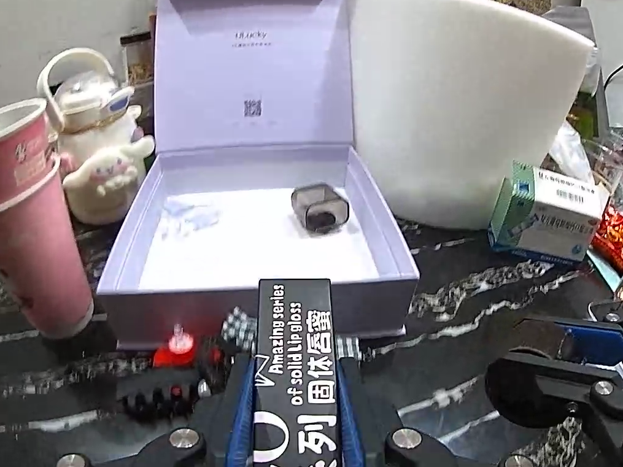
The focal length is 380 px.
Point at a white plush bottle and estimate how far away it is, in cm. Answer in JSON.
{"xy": [97, 149], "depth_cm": 32.0}
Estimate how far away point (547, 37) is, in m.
0.228
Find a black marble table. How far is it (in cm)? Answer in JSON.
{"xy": [17, 407], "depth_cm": 21.6}
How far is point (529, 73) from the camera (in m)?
0.260
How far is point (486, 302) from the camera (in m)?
0.306
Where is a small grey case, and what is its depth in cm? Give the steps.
Position in the image: (321, 207)
Edge pixels: (295, 215), (348, 201)
Apparent span = √((348 - 295)² + (215 - 201)²) = 55 px
True span ≈ 5.3 cm
Depth = focal length × true span / apparent span = 380 × 5.3 / 55 = 36.6 cm
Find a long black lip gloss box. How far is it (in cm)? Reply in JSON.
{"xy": [296, 407], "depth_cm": 10.4}
